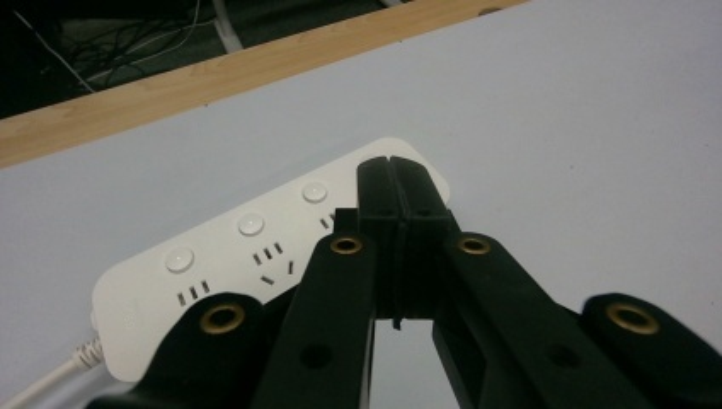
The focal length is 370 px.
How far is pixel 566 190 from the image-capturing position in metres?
0.267

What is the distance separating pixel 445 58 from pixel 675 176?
215 millimetres

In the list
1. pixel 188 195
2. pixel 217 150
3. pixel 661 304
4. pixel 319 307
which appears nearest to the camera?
pixel 319 307

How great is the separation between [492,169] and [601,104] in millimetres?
133

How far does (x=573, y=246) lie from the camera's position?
0.784 feet

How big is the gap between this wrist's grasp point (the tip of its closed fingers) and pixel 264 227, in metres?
0.120

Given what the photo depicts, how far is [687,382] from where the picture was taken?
4.9cm

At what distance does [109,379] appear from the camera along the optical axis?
195 mm

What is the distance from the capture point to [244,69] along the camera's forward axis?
0.388 metres

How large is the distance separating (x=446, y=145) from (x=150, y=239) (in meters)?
0.225

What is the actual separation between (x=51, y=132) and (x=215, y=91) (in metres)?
0.148

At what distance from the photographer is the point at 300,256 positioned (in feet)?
0.658

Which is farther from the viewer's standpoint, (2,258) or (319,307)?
(2,258)

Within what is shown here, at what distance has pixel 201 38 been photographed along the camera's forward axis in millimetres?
1617

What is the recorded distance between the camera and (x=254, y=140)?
0.977ft

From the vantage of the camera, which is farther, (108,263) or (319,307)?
(108,263)

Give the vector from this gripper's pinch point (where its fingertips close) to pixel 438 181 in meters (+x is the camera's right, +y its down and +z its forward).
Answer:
(0.038, -0.016, 0.117)

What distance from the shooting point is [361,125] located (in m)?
0.308

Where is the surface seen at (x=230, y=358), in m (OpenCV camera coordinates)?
(-0.019, 0.022, 0.053)

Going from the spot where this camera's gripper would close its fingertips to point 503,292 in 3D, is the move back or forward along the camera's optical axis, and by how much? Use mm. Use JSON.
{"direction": "back", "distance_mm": 48}

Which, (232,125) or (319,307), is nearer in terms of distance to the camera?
(319,307)

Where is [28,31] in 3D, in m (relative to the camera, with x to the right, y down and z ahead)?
(-1.077, -0.560, 1.189)

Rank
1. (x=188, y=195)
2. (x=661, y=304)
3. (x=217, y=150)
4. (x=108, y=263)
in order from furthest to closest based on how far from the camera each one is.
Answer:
(x=217, y=150), (x=188, y=195), (x=108, y=263), (x=661, y=304)

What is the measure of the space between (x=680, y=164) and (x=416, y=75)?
222 mm

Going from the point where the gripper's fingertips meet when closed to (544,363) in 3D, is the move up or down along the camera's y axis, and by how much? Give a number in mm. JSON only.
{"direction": "down", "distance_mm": 20}

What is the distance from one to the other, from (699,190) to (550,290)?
15.0 centimetres

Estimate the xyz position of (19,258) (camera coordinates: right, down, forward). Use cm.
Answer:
(-22.2, 3.5, 23.9)
